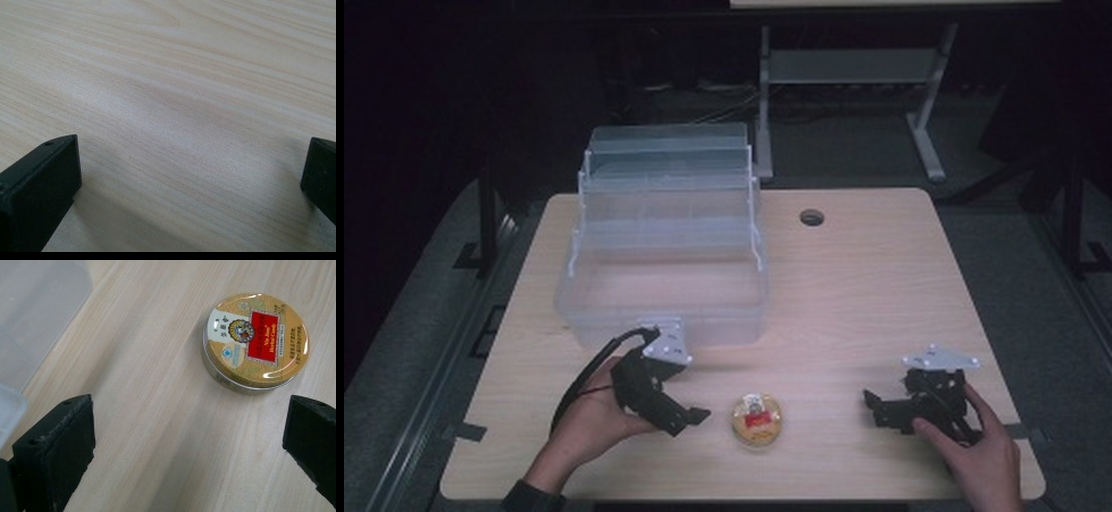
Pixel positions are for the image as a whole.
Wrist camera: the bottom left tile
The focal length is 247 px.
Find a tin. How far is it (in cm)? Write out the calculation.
Position in the image: (255, 342)
Opposite edges: (203, 342), (308, 342)
Size in the image = 308 - 203 = 105 px
Real size ~ 7.0 cm
Depth = focal length * real size / size in the image = 247 * 7.0 / 105 = 16.5 cm
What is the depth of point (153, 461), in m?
0.157
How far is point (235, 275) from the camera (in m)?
0.211
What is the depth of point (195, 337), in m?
0.188
